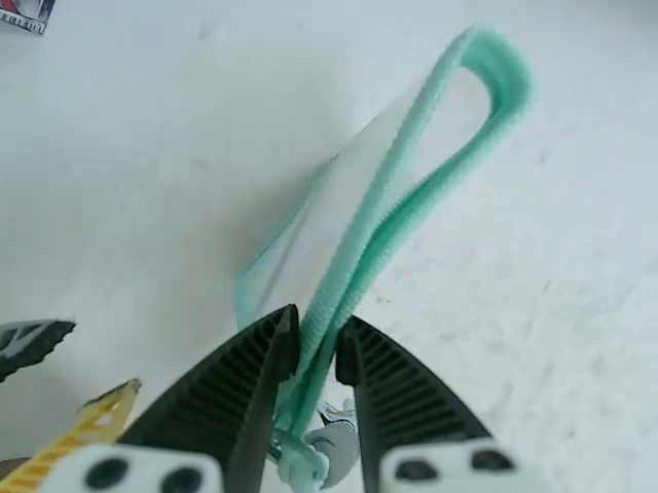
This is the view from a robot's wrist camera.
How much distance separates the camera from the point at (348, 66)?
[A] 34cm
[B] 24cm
A
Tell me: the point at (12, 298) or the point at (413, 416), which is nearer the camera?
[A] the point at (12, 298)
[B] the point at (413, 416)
B
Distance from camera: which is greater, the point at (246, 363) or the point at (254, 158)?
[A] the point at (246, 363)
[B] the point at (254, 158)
B
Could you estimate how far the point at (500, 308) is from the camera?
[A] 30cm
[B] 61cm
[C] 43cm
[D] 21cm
A
